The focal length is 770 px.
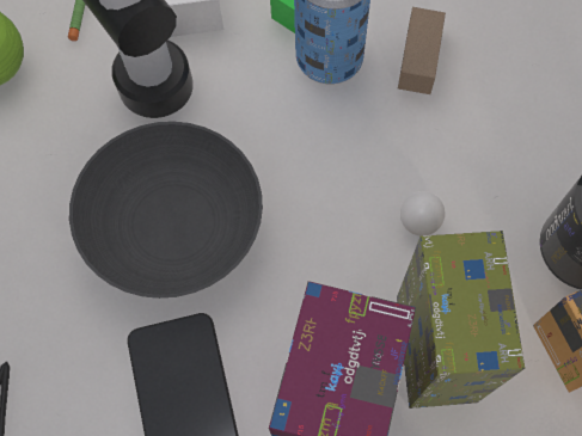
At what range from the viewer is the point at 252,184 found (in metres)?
0.675

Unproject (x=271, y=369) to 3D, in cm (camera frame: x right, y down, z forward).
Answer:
(-1.6, 12.8, 64.9)

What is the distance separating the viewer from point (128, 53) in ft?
2.095

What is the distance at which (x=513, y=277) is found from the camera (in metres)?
0.674

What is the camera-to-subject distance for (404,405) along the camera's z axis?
634 millimetres

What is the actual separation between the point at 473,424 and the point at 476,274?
176 millimetres

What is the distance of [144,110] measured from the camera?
0.725m

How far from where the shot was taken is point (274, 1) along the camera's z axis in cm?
75.2

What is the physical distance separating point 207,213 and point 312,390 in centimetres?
27.0

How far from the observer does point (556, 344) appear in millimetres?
622

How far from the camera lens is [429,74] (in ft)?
2.357

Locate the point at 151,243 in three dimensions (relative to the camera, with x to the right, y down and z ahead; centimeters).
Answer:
(-12.3, 2.3, 69.0)

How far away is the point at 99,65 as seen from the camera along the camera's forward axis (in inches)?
30.06

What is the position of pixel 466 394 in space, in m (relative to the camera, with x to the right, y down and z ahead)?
(0.136, 0.137, 0.583)
